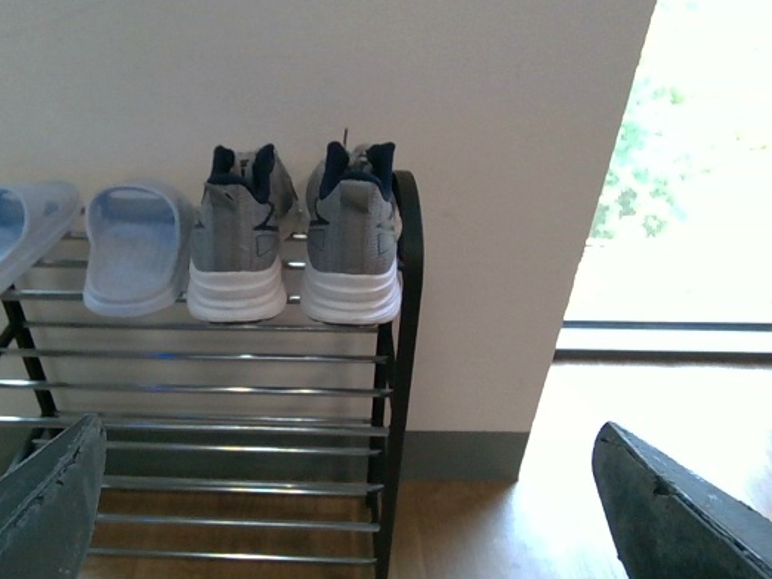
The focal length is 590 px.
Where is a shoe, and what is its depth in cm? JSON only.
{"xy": [349, 282], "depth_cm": 42.7}
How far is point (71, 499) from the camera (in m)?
0.09
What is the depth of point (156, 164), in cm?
58.4
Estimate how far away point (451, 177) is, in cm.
58.3
